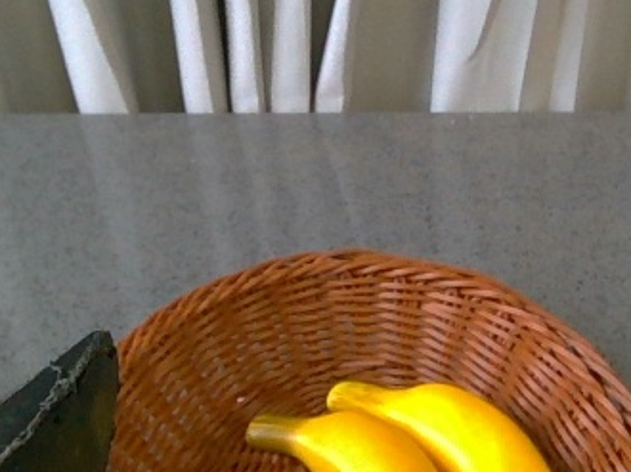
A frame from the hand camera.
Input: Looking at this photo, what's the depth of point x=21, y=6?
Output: Approximately 674 millimeters.
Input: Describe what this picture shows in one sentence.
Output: A woven brown basket holding yellow bananas sits on a speckled grey surface, with pale curtains behind it.
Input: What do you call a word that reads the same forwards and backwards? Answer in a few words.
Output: A palindrome
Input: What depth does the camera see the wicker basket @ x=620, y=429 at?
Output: Approximately 298 millimeters.
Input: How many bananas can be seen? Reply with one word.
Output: Two
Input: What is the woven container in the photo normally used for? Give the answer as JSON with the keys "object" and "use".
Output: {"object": "basket", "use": "holding or carrying things such as fruit"}
